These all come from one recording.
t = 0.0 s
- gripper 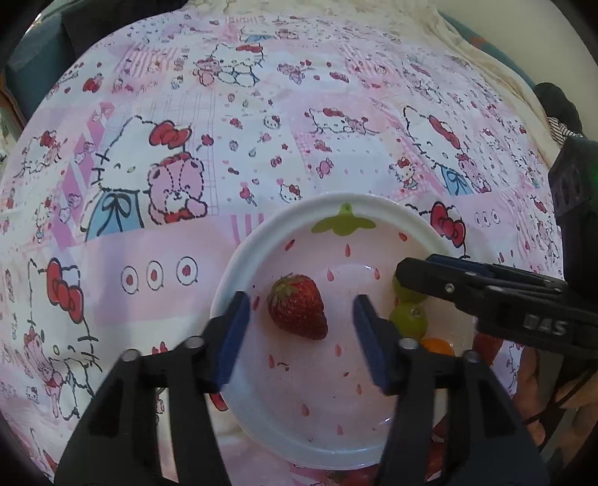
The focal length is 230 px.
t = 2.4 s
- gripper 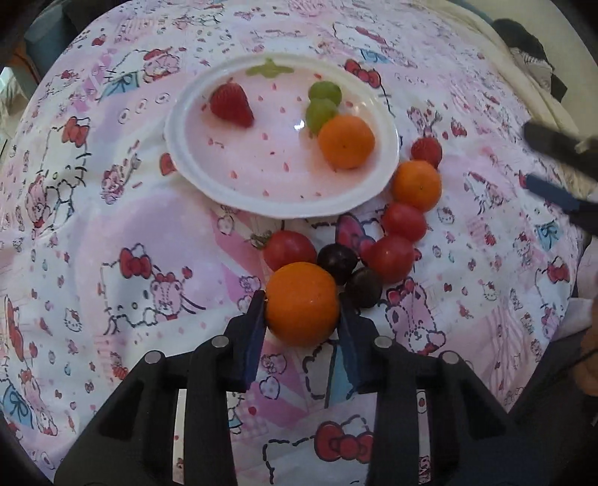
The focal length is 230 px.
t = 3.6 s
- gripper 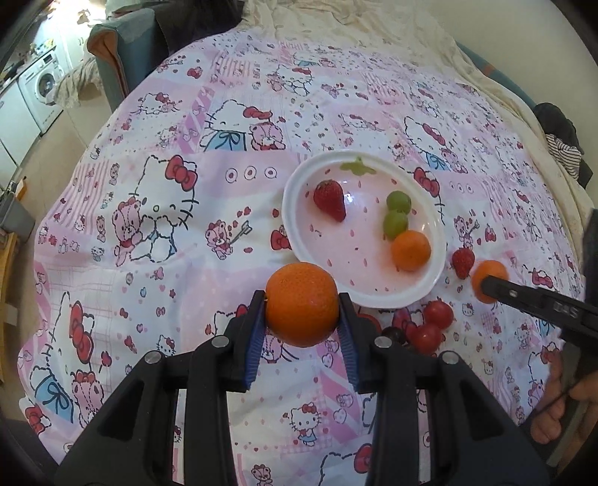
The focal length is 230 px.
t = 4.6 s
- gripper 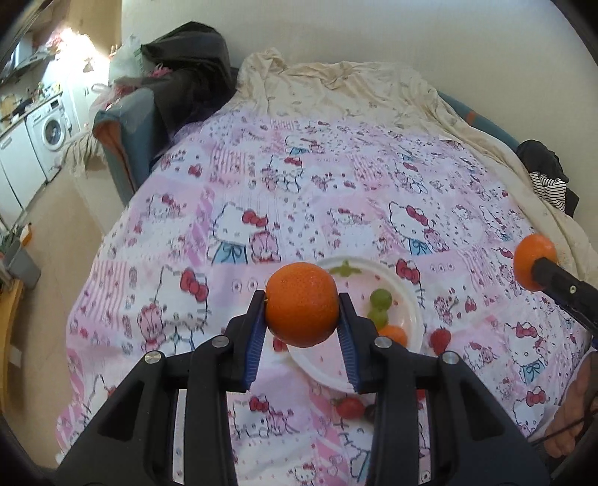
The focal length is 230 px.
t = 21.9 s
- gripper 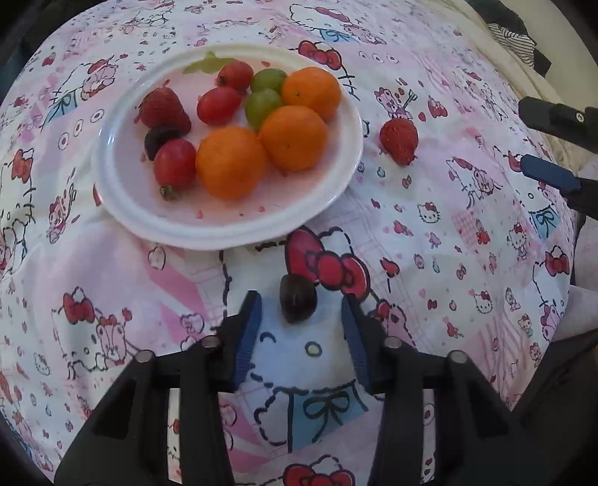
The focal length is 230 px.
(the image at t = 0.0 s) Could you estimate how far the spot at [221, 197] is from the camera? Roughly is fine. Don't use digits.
One hundred forty-seven millimetres
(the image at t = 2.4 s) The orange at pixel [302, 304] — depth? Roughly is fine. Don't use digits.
Ninety-seven millimetres
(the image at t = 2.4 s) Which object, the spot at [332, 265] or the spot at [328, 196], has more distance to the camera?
The spot at [328, 196]
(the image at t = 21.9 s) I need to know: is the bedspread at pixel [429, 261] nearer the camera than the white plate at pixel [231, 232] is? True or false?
False
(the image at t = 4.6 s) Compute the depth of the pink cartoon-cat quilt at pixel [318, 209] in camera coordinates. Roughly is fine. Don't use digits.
Four hundred twenty-two millimetres
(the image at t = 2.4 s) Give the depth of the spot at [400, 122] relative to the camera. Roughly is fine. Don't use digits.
Two hundred ten millimetres
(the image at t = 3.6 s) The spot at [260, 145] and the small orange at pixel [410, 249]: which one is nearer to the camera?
The small orange at pixel [410, 249]
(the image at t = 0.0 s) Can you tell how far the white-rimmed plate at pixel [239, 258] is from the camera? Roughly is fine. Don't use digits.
One hundred twenty-nine millimetres
